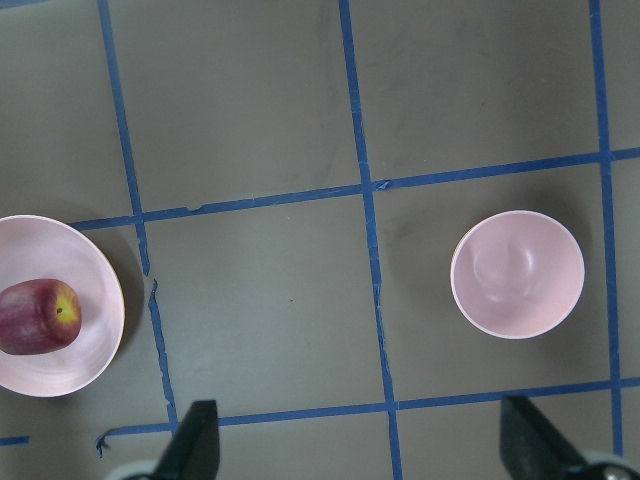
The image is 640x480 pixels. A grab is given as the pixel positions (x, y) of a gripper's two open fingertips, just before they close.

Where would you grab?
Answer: [[519, 248], [546, 206]]

